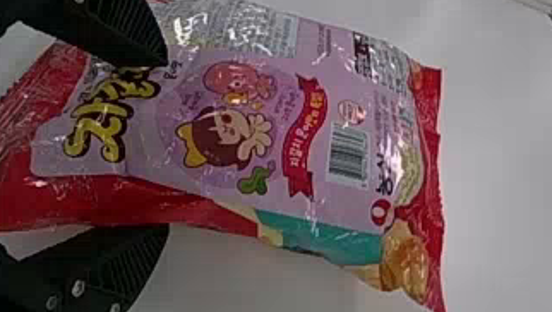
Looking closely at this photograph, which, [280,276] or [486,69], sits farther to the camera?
[486,69]

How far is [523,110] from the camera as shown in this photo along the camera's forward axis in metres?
0.361

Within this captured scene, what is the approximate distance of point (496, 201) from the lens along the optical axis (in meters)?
0.280

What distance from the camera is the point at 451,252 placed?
243mm

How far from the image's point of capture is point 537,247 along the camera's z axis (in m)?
0.265

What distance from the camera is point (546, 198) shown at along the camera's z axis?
0.975 feet

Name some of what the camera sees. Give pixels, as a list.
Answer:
- pink snack bag (268, 119)

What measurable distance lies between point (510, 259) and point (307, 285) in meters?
0.151

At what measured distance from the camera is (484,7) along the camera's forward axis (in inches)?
18.63

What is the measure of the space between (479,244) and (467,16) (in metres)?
0.322

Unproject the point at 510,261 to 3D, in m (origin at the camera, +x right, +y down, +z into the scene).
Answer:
(0.162, 0.073, 0.252)

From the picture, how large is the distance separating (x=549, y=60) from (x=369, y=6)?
0.249m

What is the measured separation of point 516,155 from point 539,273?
11.0cm

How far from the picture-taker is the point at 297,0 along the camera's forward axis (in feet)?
1.181

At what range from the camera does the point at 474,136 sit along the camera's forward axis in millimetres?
317

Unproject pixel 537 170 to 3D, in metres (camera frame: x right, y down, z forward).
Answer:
(0.230, 0.013, 0.314)

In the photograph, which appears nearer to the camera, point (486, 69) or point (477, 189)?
point (477, 189)
